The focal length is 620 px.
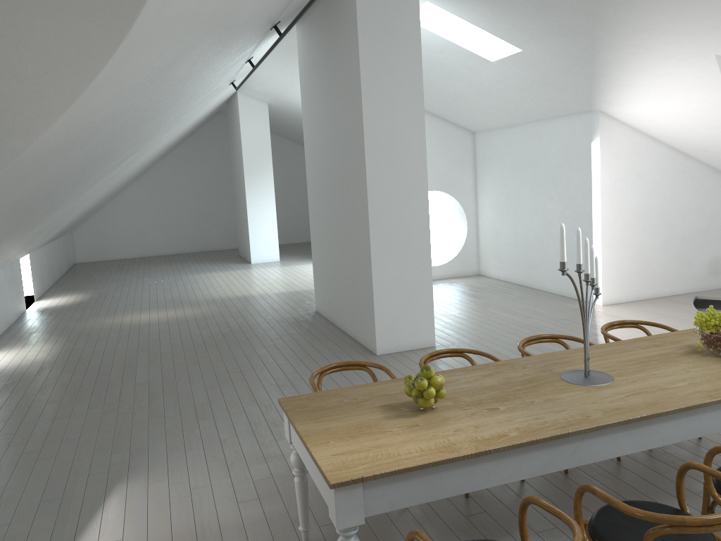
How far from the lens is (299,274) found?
13047mm

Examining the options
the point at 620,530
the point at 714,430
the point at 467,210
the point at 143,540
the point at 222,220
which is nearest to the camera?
the point at 620,530

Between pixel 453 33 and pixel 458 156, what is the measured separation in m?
3.87

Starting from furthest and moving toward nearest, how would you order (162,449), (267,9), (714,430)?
(267,9), (162,449), (714,430)

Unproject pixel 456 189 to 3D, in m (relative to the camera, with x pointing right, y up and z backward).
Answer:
(1.75, 1.13, -11.35)

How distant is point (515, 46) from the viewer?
23.3 feet

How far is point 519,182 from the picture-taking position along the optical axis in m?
10.1

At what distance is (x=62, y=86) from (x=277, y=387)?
3.83 meters

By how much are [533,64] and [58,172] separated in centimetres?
541

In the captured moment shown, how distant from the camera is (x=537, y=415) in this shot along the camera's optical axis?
2851mm

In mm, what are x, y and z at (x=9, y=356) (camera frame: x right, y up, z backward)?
(-4323, -1293, -7687)

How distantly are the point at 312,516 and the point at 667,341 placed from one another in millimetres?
2415

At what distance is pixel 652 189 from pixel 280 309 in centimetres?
560

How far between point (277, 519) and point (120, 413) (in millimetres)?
2498

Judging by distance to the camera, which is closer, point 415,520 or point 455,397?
point 455,397

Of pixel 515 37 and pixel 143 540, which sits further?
pixel 515 37

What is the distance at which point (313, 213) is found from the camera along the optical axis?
8864 millimetres

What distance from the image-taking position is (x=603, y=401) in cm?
298

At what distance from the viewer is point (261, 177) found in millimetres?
15111

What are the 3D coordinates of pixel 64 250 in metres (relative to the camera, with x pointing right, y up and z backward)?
(-7.59, 0.03, -15.99)

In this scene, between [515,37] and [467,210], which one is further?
[467,210]

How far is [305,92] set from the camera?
864cm

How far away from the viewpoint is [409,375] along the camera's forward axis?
120 inches
